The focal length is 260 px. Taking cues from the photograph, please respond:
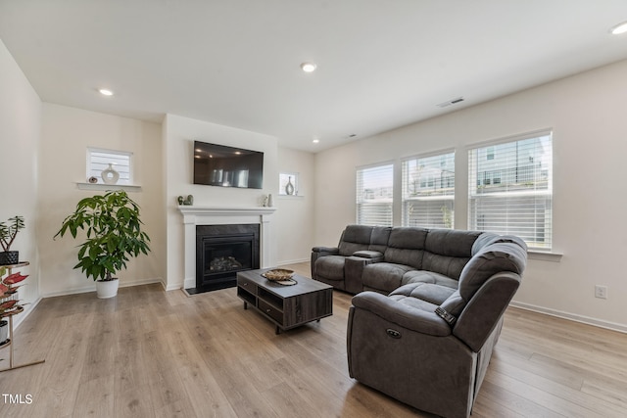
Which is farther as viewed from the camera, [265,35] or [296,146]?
[296,146]

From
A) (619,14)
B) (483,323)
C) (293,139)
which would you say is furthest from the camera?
(293,139)

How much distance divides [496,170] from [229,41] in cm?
355

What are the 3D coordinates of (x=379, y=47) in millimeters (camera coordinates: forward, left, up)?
(2350, -605, 1478)

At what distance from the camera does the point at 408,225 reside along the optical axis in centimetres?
449

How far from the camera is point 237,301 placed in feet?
11.2

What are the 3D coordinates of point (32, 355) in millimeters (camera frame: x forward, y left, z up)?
(2115, 2310, -1210)

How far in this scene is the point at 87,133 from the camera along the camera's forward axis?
3844 mm

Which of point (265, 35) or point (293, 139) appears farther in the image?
point (293, 139)

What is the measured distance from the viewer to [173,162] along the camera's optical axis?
4.00 m

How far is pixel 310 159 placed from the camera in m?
6.34

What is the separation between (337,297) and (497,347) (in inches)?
73.9

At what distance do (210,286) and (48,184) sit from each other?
263 centimetres

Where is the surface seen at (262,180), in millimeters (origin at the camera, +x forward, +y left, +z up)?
(4883, 977, 540)

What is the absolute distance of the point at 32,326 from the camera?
2.65 m

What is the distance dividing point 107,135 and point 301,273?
12.7ft

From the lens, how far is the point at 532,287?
3.11 meters

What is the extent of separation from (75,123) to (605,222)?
22.2ft

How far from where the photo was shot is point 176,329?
2623 millimetres

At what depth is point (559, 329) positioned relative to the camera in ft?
8.63

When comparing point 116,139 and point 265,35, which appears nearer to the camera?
point 265,35

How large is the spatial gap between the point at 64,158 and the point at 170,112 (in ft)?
5.31

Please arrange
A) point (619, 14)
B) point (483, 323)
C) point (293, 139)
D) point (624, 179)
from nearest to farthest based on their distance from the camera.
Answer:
point (483, 323), point (619, 14), point (624, 179), point (293, 139)
